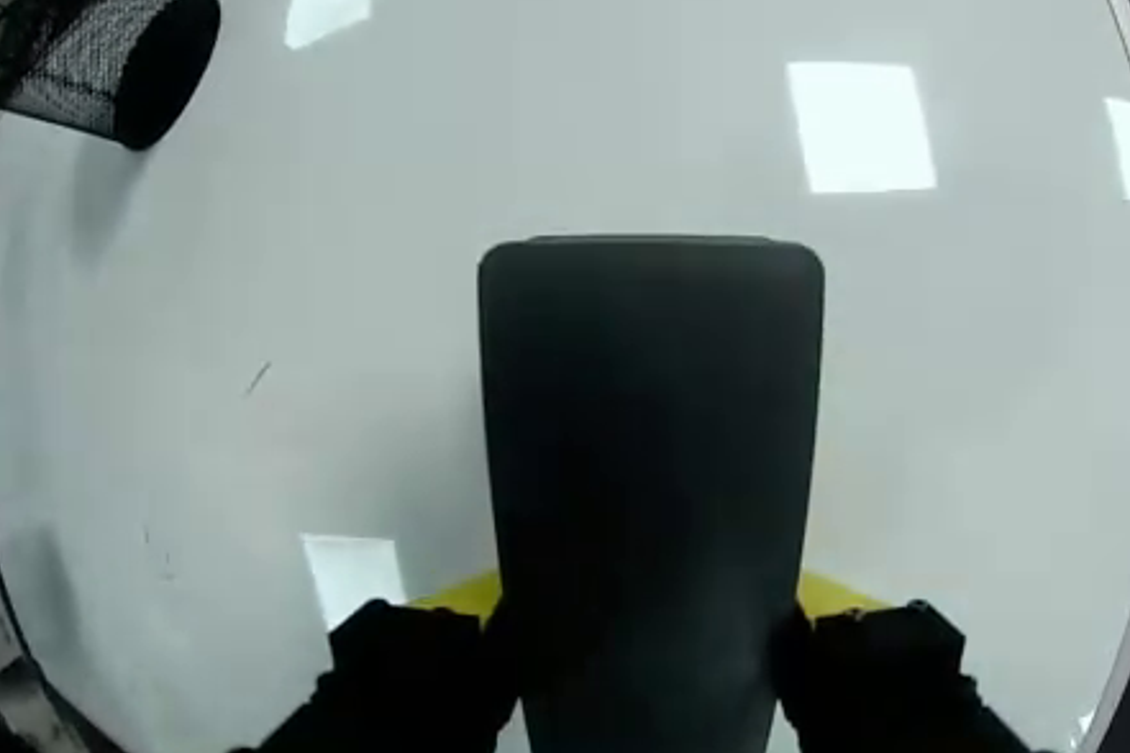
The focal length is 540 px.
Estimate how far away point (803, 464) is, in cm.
7.8
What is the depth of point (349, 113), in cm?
14.5
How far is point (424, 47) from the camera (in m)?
0.141
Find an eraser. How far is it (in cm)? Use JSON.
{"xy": [654, 472], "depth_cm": 7.9}
